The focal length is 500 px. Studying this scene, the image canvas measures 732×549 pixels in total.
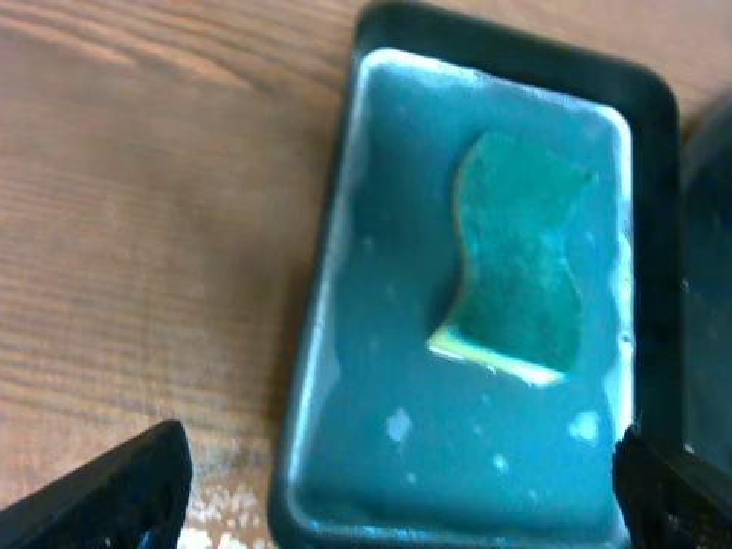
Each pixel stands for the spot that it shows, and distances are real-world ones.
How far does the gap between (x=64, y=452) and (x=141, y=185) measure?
12.7cm

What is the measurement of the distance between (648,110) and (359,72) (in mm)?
170

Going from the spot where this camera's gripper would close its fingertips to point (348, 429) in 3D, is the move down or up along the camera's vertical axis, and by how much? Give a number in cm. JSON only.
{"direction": "down", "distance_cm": 3.9}

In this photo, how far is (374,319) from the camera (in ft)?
0.820

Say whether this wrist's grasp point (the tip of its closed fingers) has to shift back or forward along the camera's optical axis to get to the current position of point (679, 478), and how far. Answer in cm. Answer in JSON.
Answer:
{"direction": "back", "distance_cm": 2.4}

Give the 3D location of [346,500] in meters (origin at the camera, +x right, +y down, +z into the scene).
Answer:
(-0.008, 0.104, 0.227)

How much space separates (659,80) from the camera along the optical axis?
0.263 m

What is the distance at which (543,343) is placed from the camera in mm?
232

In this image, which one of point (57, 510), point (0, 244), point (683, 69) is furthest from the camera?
point (683, 69)

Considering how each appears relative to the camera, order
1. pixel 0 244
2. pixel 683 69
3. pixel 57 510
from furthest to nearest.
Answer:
1. pixel 683 69
2. pixel 0 244
3. pixel 57 510

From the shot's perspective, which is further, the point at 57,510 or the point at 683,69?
the point at 683,69

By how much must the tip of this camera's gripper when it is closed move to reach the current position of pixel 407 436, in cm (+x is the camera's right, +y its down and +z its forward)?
(1.4, 4.4, 14.2)

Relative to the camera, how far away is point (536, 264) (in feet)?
0.803

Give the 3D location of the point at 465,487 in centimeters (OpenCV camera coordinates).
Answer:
(4.8, 10.2, 23.4)

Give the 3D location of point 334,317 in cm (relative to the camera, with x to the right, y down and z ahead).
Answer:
(-1.5, 2.2, 24.8)

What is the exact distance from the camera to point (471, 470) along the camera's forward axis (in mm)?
237

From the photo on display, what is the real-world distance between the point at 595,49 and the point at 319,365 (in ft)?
0.905

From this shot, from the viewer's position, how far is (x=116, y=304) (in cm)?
24.1

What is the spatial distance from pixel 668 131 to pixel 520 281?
0.129 meters

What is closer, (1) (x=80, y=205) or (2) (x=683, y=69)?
(1) (x=80, y=205)

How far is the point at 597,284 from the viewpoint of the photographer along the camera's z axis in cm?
26.7

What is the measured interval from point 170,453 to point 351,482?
155 millimetres

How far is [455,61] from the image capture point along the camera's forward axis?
286 mm

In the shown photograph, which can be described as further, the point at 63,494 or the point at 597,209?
the point at 597,209

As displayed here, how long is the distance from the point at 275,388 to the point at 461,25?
0.213 m

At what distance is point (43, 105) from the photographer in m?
0.259

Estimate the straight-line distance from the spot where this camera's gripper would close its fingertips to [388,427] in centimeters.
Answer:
14.8
